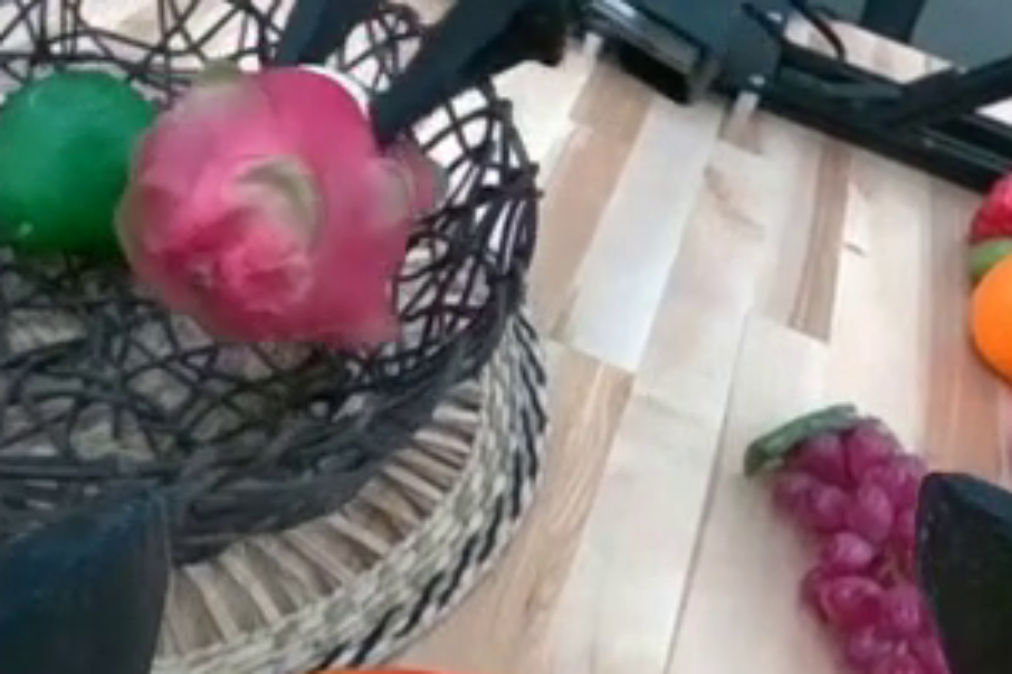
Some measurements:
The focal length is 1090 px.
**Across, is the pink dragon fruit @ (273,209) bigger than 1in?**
Yes.

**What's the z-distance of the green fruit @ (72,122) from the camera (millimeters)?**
419mm.

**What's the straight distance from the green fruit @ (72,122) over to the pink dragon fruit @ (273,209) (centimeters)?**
16.2cm.

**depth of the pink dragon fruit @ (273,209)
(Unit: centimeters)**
29.8cm.

